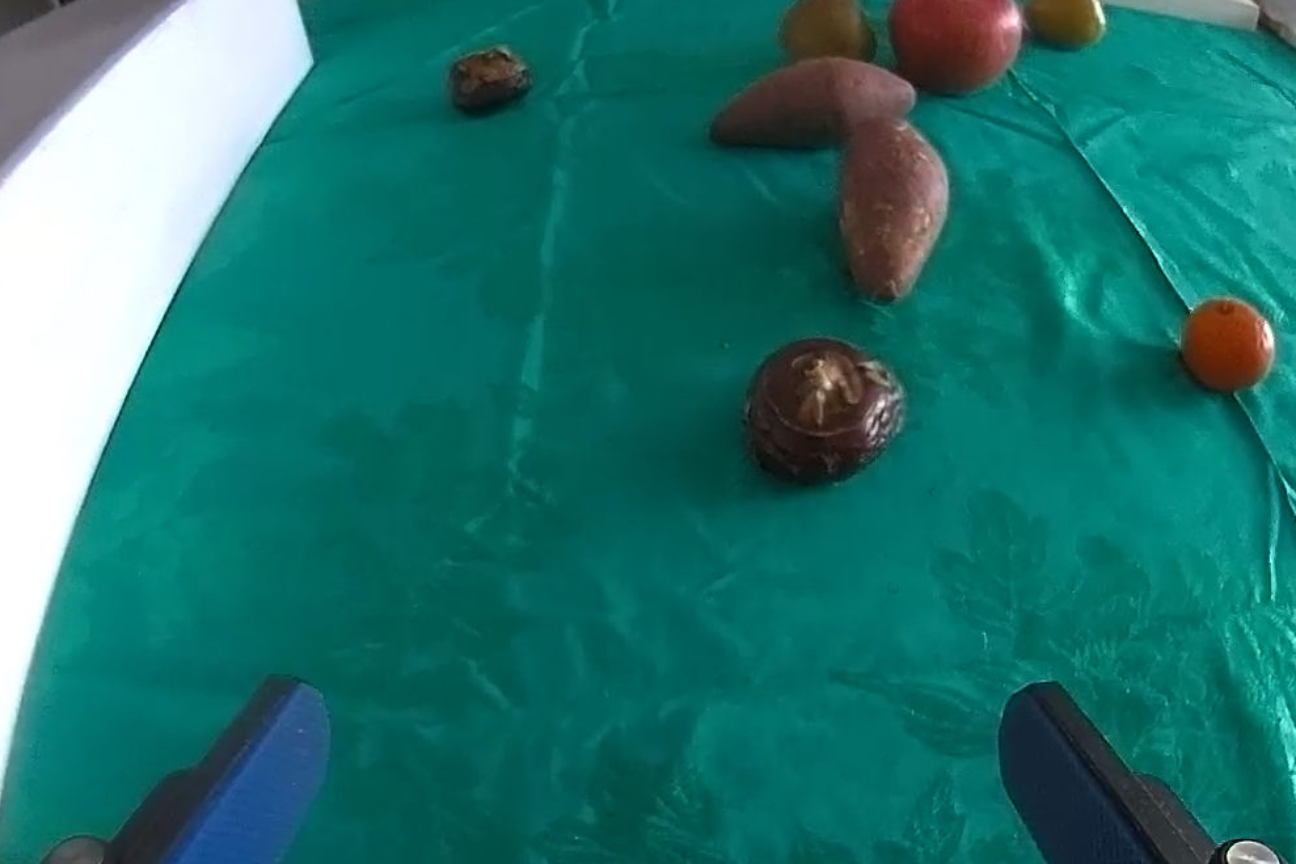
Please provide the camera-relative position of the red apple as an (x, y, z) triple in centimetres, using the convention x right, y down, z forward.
(14.0, -20.1, 32.6)
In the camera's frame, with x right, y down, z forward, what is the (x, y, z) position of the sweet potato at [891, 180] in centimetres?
(7.6, -9.0, 24.9)
